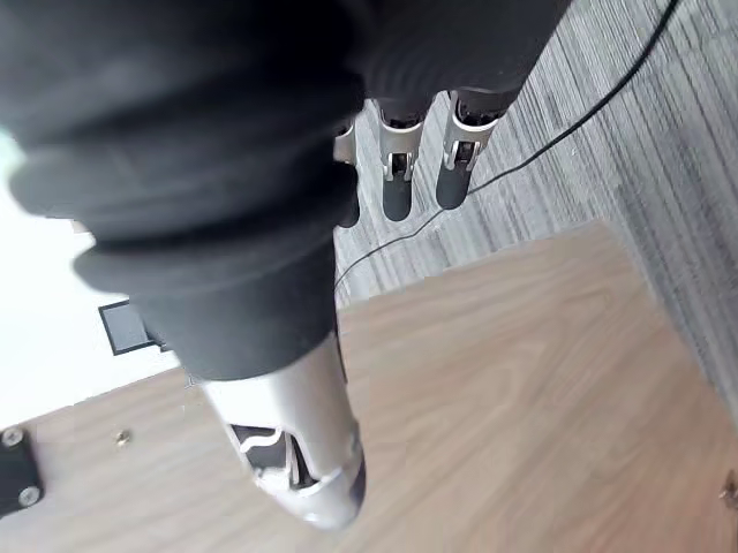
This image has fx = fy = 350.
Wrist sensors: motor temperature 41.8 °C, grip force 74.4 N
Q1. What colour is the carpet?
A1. Grey

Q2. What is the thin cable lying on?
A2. The thin cable is lying on the streaky carpet.

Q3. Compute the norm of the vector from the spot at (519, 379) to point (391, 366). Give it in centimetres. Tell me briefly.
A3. Roughly 14.0 cm in a straight line.

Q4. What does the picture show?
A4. A robot hand with black and silver fingers hangs over a wood-grain surface, with a grey carpeted floor and a black cable beyond it.

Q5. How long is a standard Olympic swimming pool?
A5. A standard Olympic swimming pool is 50 metres long.

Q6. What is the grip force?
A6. The grip force is 74.4 N.

